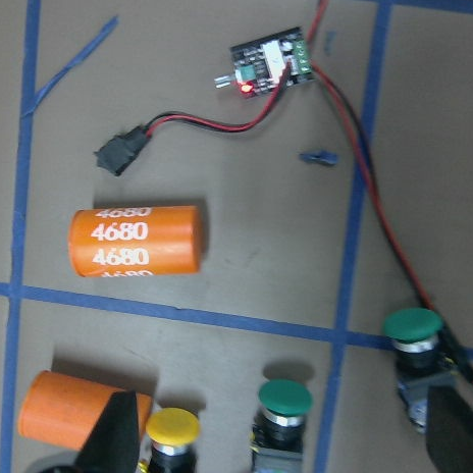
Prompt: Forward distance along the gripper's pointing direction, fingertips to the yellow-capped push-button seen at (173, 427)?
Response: 16.3 cm

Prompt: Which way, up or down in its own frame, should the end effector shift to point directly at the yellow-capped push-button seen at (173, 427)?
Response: down

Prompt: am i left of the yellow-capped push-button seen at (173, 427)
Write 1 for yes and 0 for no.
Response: 0

